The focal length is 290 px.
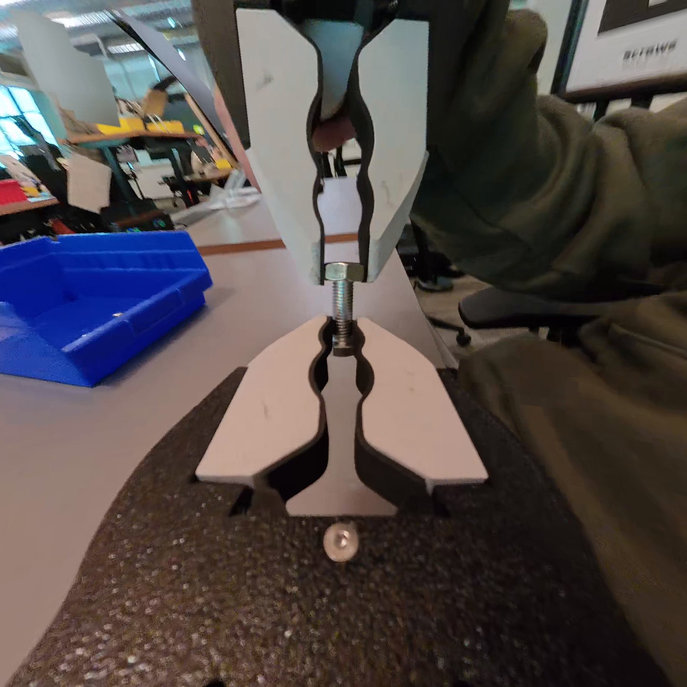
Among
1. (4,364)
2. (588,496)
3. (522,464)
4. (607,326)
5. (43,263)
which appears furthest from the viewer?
(43,263)

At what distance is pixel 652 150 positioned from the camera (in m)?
0.209

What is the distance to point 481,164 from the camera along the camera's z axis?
197 mm

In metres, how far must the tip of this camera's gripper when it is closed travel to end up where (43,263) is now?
0.579

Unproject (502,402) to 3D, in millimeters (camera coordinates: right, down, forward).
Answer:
(120, 44, 218)

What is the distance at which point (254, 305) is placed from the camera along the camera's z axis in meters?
0.416

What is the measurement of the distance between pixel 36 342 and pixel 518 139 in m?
0.411

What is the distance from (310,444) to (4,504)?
0.893ft

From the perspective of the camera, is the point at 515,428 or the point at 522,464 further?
the point at 515,428

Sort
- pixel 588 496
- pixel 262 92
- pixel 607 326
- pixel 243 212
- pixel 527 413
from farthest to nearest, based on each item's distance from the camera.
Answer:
pixel 243 212 → pixel 607 326 → pixel 527 413 → pixel 588 496 → pixel 262 92

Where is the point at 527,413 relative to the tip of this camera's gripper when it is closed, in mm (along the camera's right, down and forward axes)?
(123, 57, 49)

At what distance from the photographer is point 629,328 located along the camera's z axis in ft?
0.664

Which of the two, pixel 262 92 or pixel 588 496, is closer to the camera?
pixel 262 92

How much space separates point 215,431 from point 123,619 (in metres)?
0.036

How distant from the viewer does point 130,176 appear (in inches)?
134.11

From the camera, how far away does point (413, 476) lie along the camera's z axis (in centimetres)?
6.4

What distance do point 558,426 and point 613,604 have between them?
3.19 inches

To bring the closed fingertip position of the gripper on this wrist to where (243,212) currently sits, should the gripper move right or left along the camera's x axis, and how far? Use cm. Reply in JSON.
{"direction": "left", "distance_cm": 35.0}

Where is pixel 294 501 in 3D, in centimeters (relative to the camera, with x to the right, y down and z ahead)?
(-3.1, 9.9, 18.1)

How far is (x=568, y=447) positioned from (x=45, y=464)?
36.3 cm

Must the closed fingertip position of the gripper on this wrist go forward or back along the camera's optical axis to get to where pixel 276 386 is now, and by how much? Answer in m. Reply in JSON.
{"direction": "back", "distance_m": 0.056}

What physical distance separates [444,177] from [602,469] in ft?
0.667

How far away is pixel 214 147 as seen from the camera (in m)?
4.325

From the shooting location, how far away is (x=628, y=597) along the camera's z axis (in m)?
0.119

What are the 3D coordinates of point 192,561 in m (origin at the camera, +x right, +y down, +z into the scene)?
(-0.024, 0.035, 0.047)

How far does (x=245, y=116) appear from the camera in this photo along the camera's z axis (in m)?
0.102
